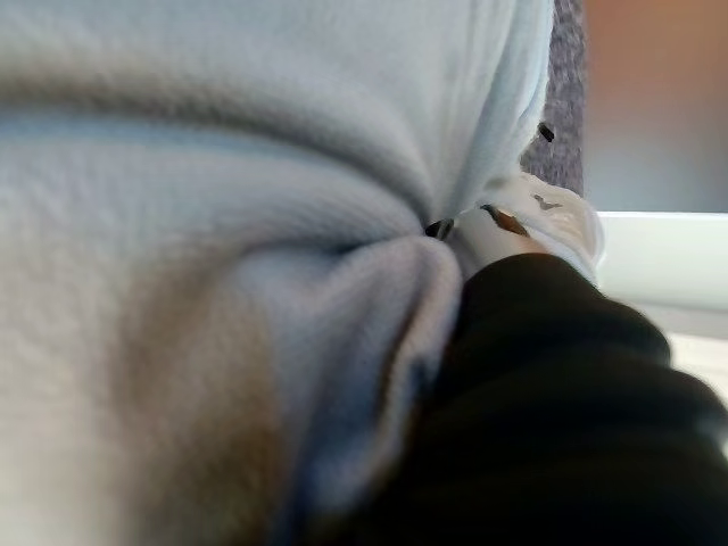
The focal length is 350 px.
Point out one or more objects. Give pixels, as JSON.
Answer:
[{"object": "fabric", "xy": [206, 171]}]

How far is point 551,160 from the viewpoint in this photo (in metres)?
0.326
